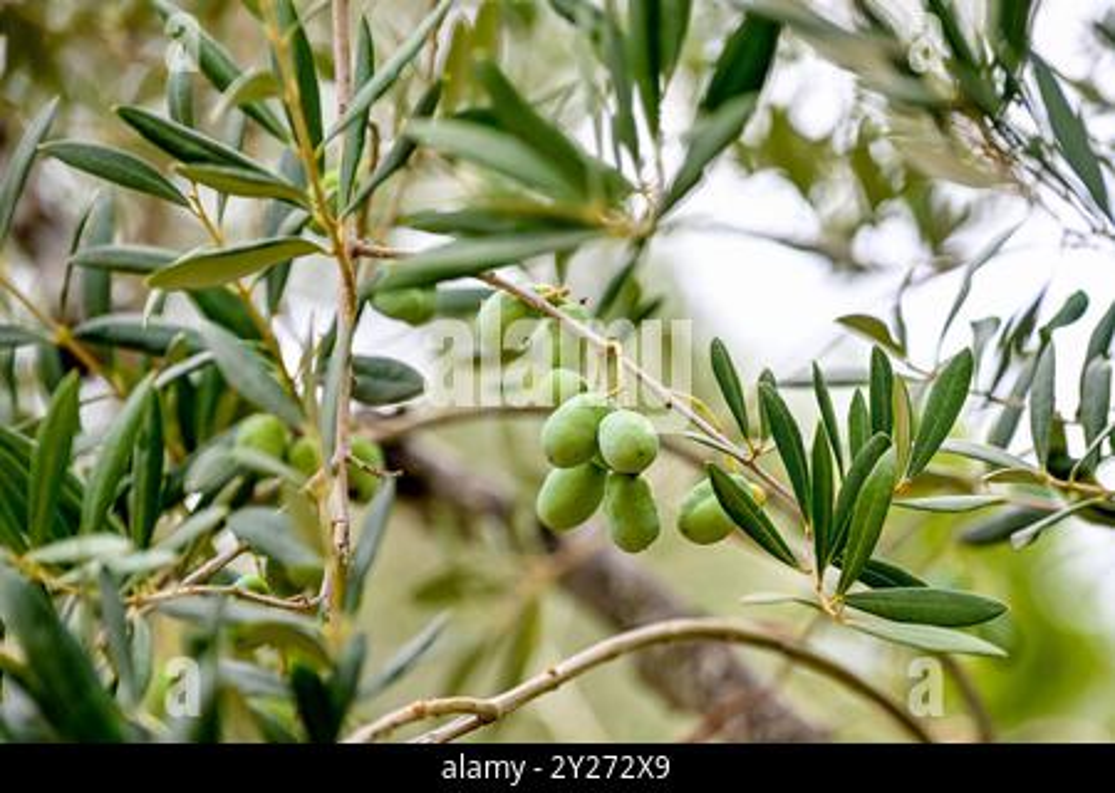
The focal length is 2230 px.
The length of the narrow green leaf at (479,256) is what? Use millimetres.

~64 mm

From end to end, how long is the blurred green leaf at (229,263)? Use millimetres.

~54 mm

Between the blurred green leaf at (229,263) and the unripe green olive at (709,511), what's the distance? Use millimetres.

~177 mm

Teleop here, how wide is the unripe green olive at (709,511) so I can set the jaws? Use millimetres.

~20 mm

